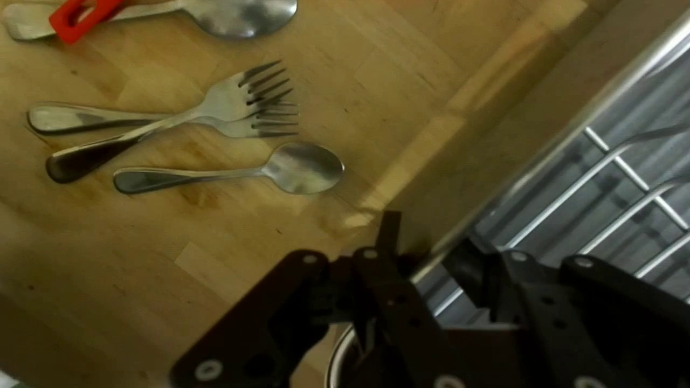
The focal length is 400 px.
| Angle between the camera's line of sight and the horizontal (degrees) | 75 |
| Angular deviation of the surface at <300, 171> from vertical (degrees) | 78 |
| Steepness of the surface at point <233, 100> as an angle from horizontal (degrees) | 3 |
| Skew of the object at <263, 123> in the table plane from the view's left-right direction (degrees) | 2 |
